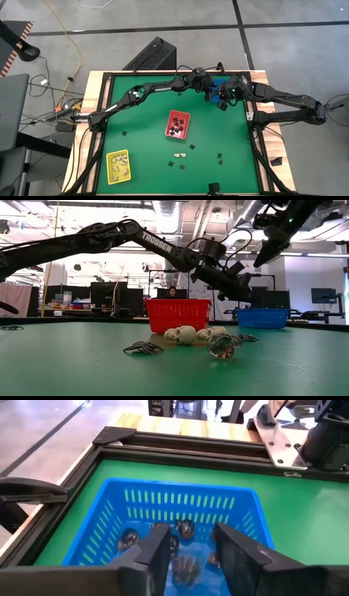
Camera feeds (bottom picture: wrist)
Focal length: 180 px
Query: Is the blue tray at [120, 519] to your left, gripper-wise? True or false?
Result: True
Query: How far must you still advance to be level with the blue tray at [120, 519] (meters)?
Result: 0.088
